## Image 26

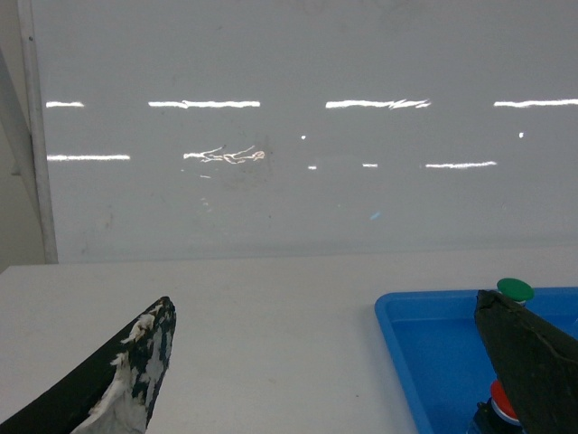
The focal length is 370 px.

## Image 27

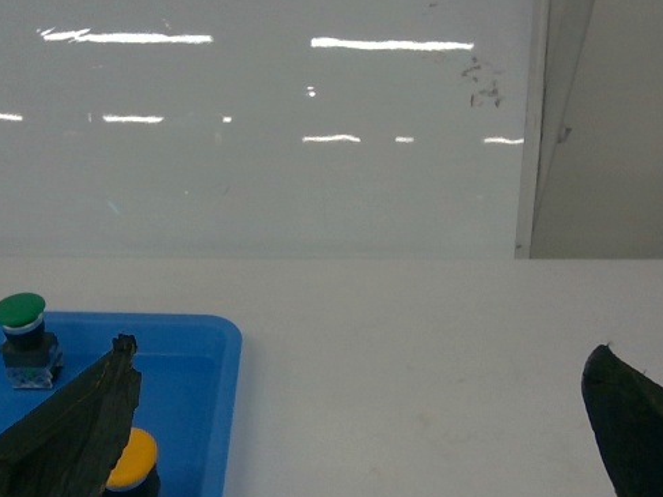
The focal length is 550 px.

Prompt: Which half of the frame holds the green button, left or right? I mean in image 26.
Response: right

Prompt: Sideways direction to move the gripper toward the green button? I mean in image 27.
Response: left

